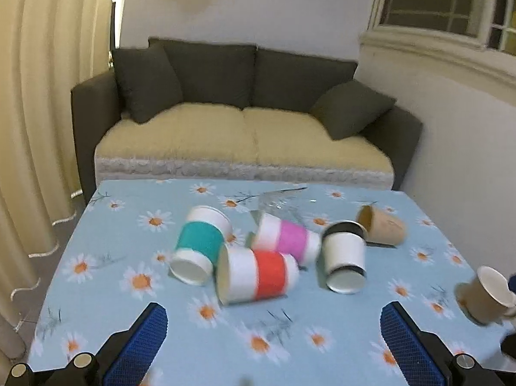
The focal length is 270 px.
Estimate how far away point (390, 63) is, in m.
1.057
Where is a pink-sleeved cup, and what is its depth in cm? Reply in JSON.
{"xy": [277, 235], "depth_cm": 36.6}
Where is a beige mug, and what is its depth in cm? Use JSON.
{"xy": [489, 299], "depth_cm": 32.6}
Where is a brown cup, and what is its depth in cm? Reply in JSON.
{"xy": [386, 229], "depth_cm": 45.2}
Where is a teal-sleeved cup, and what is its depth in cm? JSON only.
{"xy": [205, 229], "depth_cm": 34.3}
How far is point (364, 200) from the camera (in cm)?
62.2
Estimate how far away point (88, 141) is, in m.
0.690
